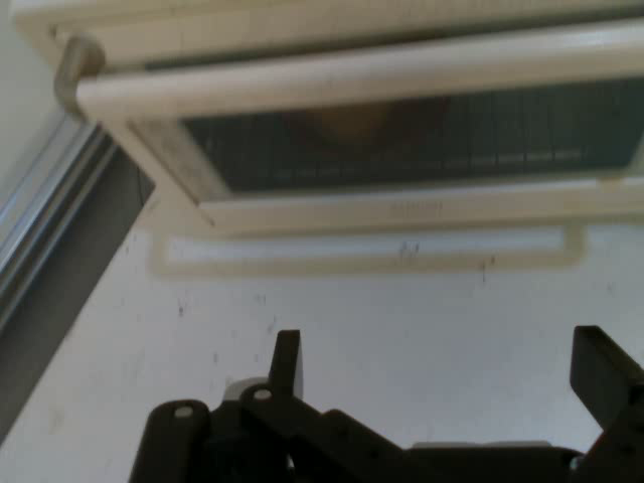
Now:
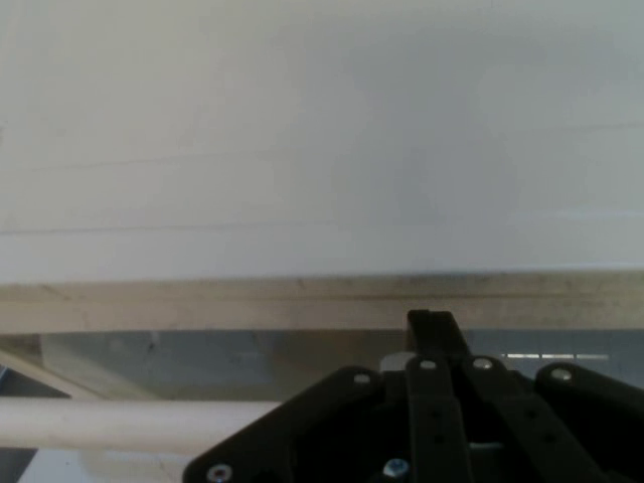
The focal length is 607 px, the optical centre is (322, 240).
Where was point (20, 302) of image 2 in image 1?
[136, 20]
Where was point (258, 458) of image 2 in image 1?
on the gripper
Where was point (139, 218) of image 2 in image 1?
out of view
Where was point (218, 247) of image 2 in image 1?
out of view
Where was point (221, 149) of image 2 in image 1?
out of view
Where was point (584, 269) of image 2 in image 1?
out of view
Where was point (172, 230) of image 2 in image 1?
out of view
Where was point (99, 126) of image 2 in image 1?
out of view
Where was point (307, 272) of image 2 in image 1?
out of view
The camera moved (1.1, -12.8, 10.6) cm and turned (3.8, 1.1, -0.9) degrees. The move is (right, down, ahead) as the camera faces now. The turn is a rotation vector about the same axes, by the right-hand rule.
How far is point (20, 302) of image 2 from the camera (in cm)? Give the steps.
Same point in image 1: (136, 20)
Lens distortion: small
Without the rotation = (136, 20) rotated by (-3.8, -1.1, 0.9) degrees = (130, 60)
Shift in y = 60 - 302 = -242 px
Pixels from centre = 60 - 240 = -180 px
Depth = (focal length · move down - pixels from centre · move ahead) / shift = (607 · (-12.8) - (-180) · 10.6) / (-242) = (-7769.6 - (-1908)) / (-242) = -5861.6 / (-242) = 24.2 cm
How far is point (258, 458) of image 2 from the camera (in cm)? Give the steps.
Same point in image 1: it moves with the camera, so can't triangulate
Depth ≈ 10.8 cm
